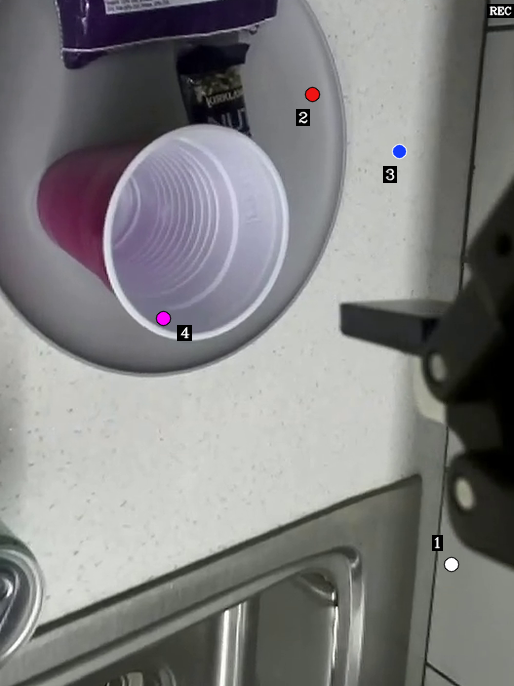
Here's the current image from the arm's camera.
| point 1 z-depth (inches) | 28 |
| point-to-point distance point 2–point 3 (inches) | 4 |
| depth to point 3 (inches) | 22 |
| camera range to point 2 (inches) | 18 |
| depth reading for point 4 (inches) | 12 |
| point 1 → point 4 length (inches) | 20 |
